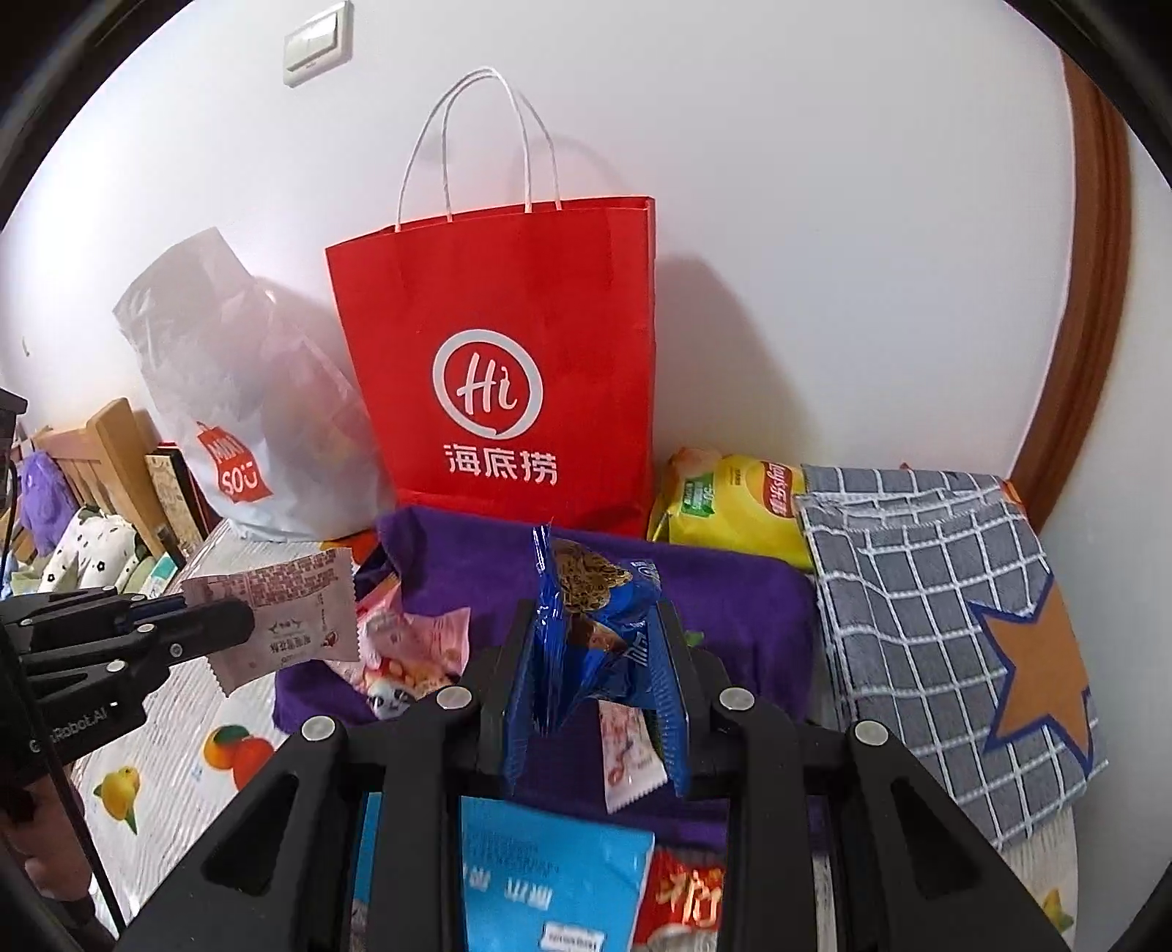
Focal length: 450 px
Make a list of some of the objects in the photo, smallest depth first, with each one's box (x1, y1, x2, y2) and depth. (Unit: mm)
1. pink candy wrapper: [182, 548, 360, 695]; 162 mm
2. pink candy wrapper: [598, 700, 667, 814]; 199 mm
3. pink candy wrapper: [333, 576, 470, 720]; 260 mm
4. red paper bag: [327, 69, 655, 537]; 283 mm
5. purple cloth: [274, 507, 815, 849]; 311 mm
6. gray checkered cloth: [797, 466, 1088, 848]; 313 mm
7. yellow chip bag: [648, 448, 812, 571]; 364 mm

